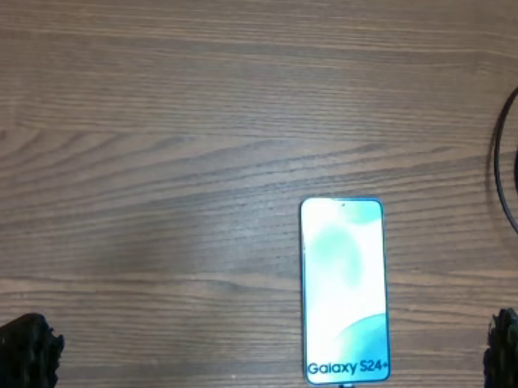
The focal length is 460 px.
In the approach direction, what's the distance between the fingertips and the phone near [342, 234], in millimetres? Leave out the unit.
273
Is the phone leftward or rightward of the gripper?
right
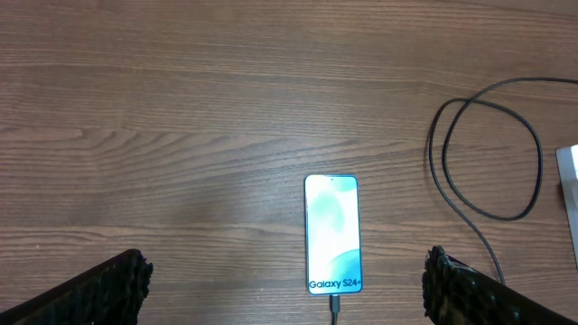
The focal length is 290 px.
In the approach direction, what's the distance between the fingertips and the phone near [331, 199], in millimetres? Leave out the unit.
271
Is the phone leftward or rightward of the gripper?
right
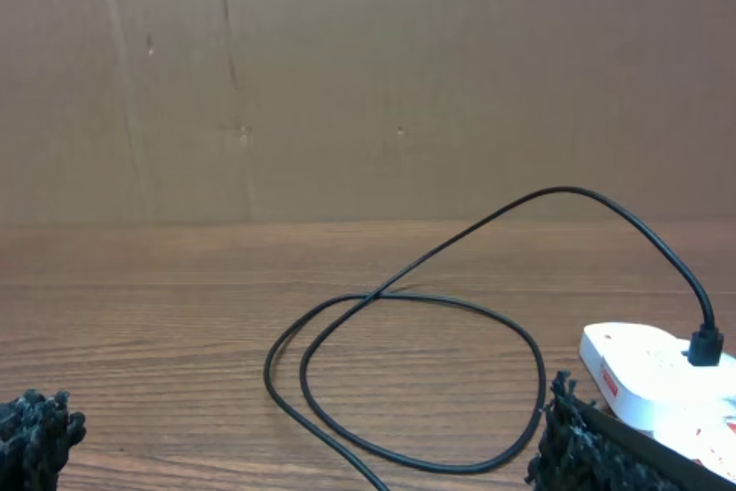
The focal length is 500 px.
In the approach direction, what's the distance between the fingertips and the white adapter, in millimetres? Leave out the unit.
134
Is the white adapter leftward or rightward of the gripper?
right
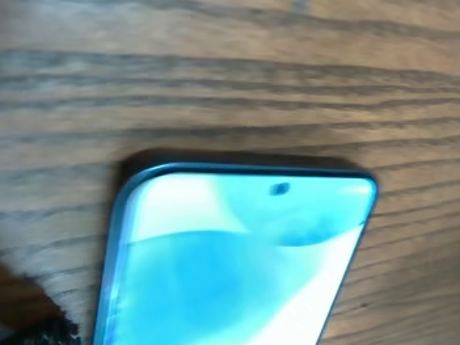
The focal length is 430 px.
In the approach direction, what's the distance between the fingertips and the phone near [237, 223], in millimetres? Leave out the unit.
17
